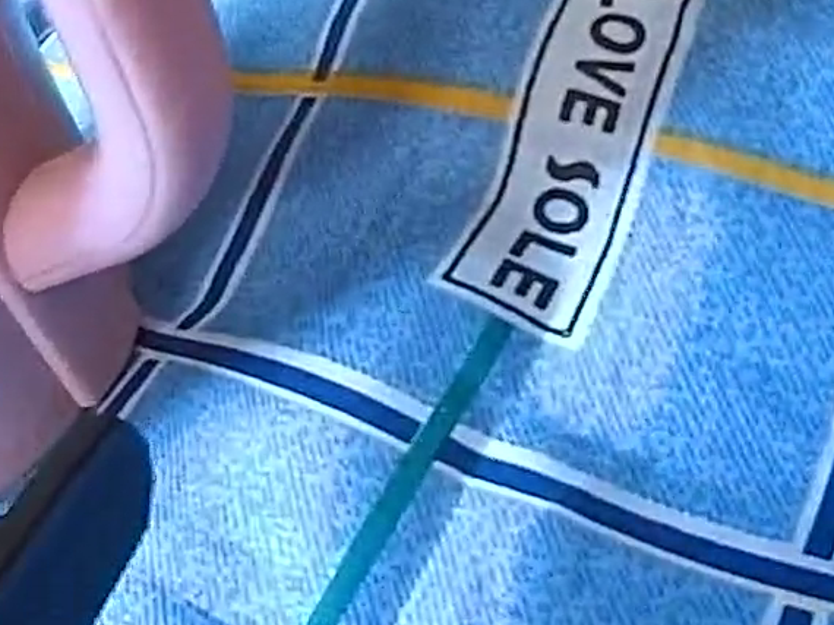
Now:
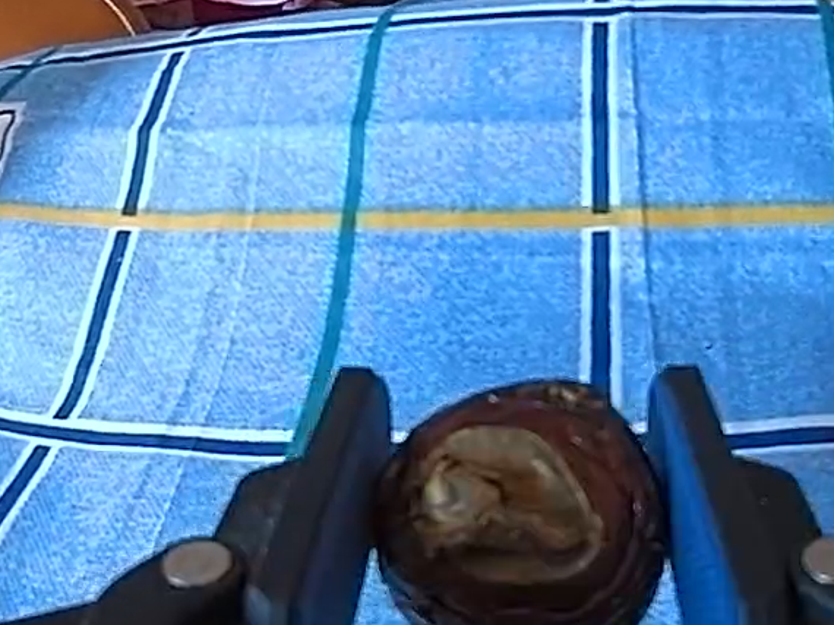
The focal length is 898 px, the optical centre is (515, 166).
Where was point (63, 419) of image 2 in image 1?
[823, 558]
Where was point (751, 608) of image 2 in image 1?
on the gripper
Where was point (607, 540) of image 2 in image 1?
moved
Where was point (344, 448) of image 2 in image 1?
on the gripper
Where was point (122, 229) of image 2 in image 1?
out of view
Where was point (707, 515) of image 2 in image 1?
on the gripper
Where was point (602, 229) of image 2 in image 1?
out of view
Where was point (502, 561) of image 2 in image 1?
out of view
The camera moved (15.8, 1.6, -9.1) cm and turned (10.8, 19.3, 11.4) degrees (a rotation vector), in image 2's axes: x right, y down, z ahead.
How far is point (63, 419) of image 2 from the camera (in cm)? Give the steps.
Same point in image 1: (823, 558)
Lens distortion: too large to triangulate
Depth ~ 23.5 cm
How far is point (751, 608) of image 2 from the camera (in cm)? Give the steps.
Same point in image 1: it moves with the camera, so can't triangulate
Depth ~ 7.3 cm
